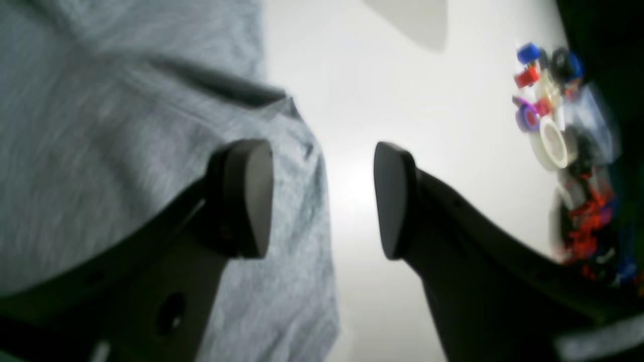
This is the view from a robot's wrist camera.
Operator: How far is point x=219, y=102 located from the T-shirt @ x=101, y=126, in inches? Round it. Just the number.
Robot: 3
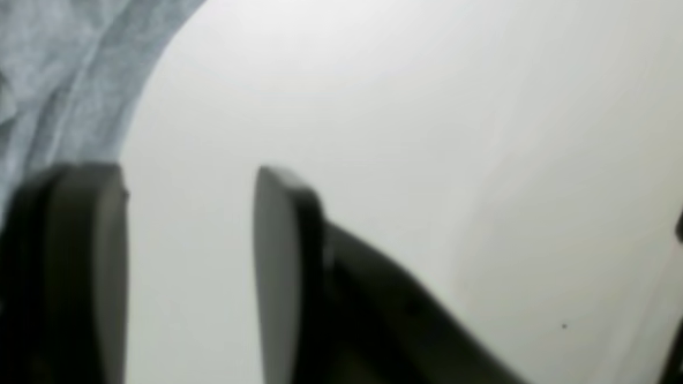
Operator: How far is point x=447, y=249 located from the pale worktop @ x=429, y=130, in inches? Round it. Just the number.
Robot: 3
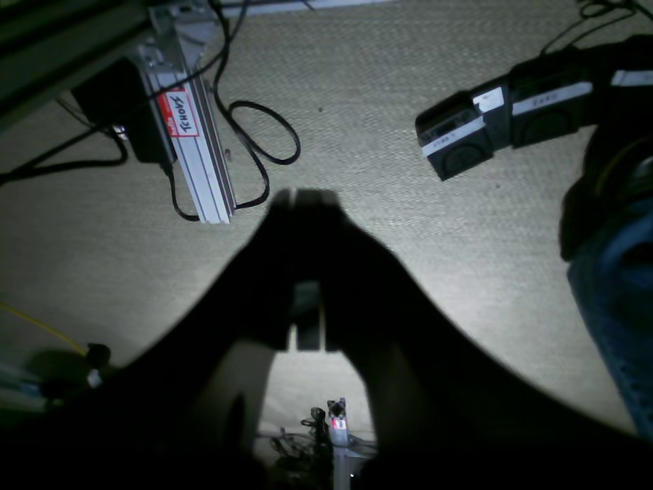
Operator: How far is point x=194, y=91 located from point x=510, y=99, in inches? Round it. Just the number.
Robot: 19
